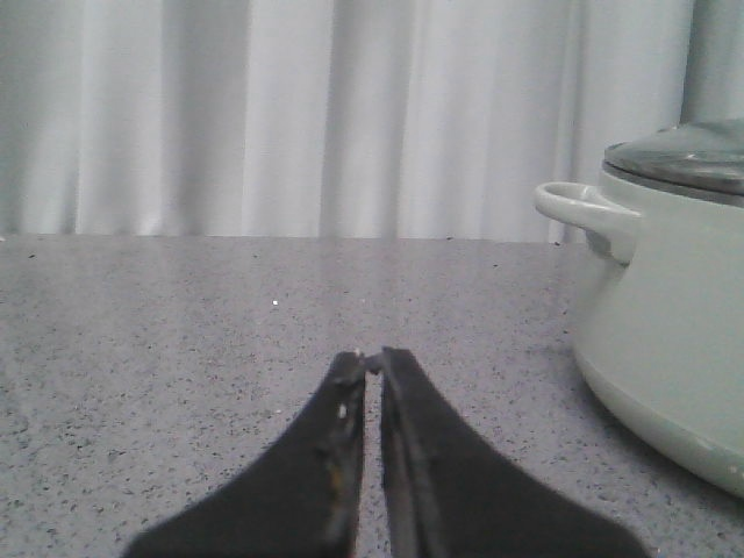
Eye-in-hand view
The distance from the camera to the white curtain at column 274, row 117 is 64.0 cm.
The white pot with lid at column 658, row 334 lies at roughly 25.6 cm from the camera.
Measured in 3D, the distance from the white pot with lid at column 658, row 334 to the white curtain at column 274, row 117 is 48.8 cm.
